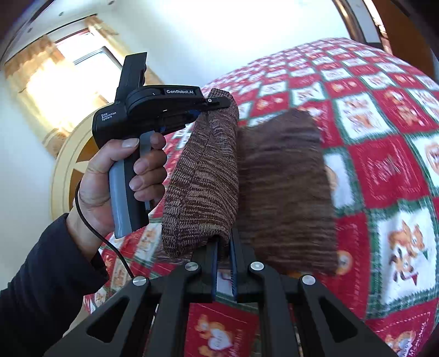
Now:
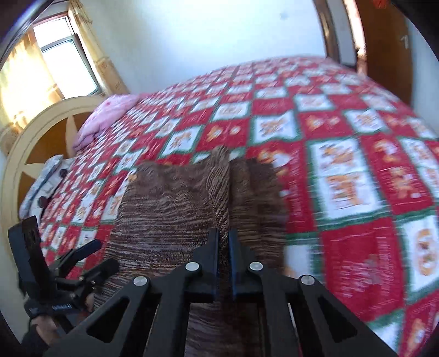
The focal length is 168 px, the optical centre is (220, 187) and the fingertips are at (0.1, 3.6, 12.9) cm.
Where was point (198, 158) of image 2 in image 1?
[253, 121]
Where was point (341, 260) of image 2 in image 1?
[366, 161]
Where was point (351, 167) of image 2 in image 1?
[367, 109]
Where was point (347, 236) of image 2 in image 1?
[367, 147]
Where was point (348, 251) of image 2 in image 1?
[370, 155]
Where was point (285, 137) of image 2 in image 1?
[316, 99]
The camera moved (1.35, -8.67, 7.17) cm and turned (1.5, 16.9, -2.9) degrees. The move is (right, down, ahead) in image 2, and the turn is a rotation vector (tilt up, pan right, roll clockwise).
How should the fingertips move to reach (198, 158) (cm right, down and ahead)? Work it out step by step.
In image 1: (253, 121)
Lens distortion: too large to triangulate
Depth by eye ≈ 28.8 cm
Right of the camera = (x - centre x) × depth / focal length = (198 - 220) × 28.8 / 168 = -3.8 cm
Down from the camera = (y - centre y) × depth / focal length = (158 - 187) × 28.8 / 168 = -5.0 cm
From the fingertips = (right, down, depth) - fingertips = (-3.8, -5.0, 28.8) - (0.1, 3.6, 12.9) = (-3.9, -8.6, 15.9) cm
Between the fingers? no
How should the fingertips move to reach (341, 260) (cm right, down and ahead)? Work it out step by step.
In image 1: (366, 161)
Lens distortion: too large to triangulate
Depth by eye ≈ 11.3 cm
Right of the camera ≈ 11.1 cm
Down from the camera ≈ 6.7 cm
From the fingertips = (right, down, depth) - fingertips = (11.1, 6.7, 11.3) - (0.1, 3.6, 12.9) = (11.0, 3.1, -1.6) cm
Between the fingers? no
